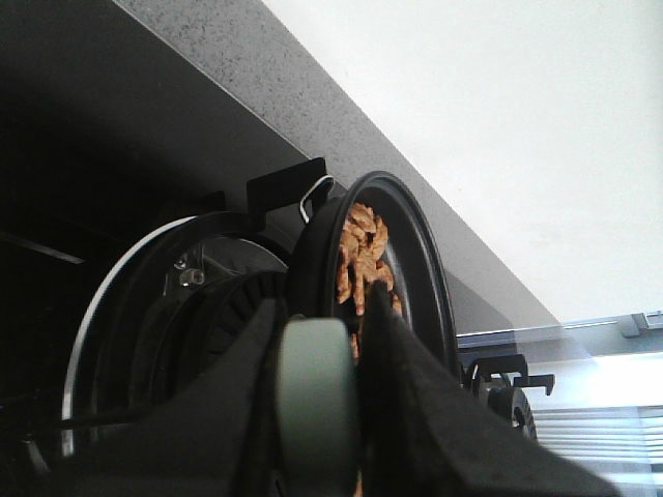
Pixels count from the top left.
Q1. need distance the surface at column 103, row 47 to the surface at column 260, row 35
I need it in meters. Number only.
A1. 0.147

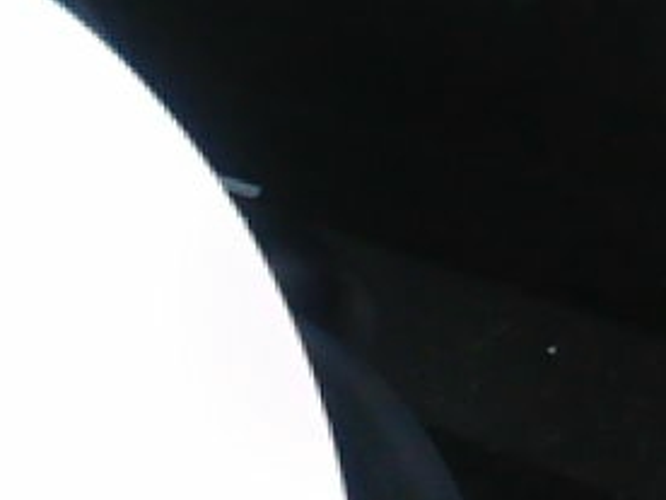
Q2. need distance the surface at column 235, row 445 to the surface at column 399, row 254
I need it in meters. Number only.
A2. 0.095

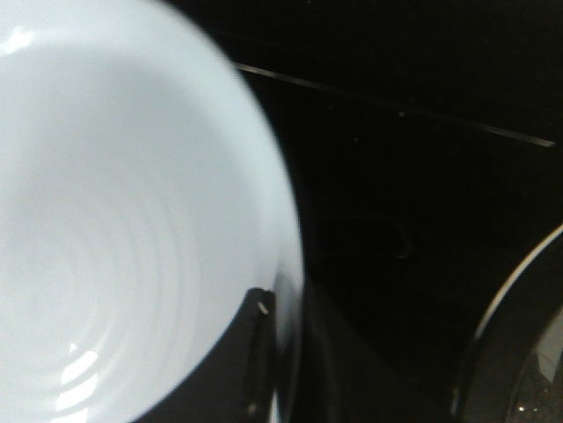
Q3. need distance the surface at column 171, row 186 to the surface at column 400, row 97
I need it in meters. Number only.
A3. 0.078

